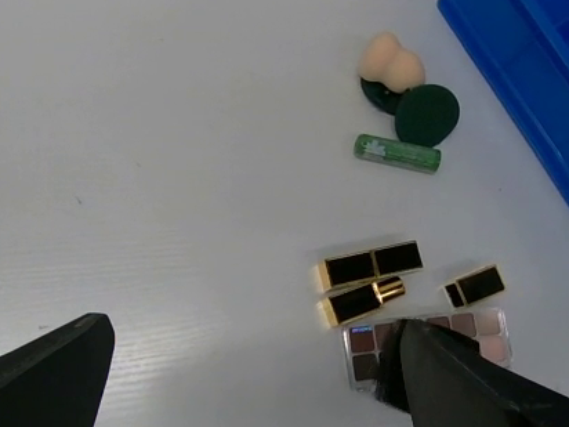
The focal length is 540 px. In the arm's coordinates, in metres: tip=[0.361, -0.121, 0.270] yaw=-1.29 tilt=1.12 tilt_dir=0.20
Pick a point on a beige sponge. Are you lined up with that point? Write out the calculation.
Beige sponge: pixel (392, 64)
Going straight down, the gripper lands at: (215, 370)
Offset right in the image: about 0.129 m
Offset up in the image: about 0.233 m
Image right, in the arm's axes = (cos(yaw), sin(yaw)) = (cos(-1.29), sin(-1.29)) = (0.277, -0.961)
Image up, in the arm's axes = (-sin(yaw), cos(yaw)) = (0.961, 0.277)
Move = offset right * image right + offset up * image up = 0.129 * (0.277, -0.961) + 0.233 * (0.961, 0.277) = (0.260, -0.059) m
Target = tip + move = (0.361, -0.121) + (0.260, -0.059) = (0.621, -0.180) m
Length of the move = sqrt(0.260^2 + (-0.059)^2) = 0.267 m
Lined up (within 0.02 m)? 0.267 >= 0.02, so no
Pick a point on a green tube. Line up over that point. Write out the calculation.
Green tube: pixel (398, 152)
Going straight down, the gripper lands at: (215, 370)
Offset right in the image: about 0.138 m
Offset up in the image: about 0.169 m
Image right, in the arm's axes = (cos(yaw), sin(yaw)) = (cos(-1.29), sin(-1.29)) = (0.277, -0.961)
Image up, in the arm's axes = (-sin(yaw), cos(yaw)) = (0.961, 0.277)
Move = offset right * image right + offset up * image up = 0.138 * (0.277, -0.961) + 0.169 * (0.961, 0.277) = (0.201, -0.086) m
Target = tip + move = (0.361, -0.121) + (0.201, -0.086) = (0.562, -0.207) m
Length of the move = sqrt(0.201^2 + (-0.086)^2) = 0.219 m
Lined up before moving (within 0.02 m)? 0.219 >= 0.02, so no
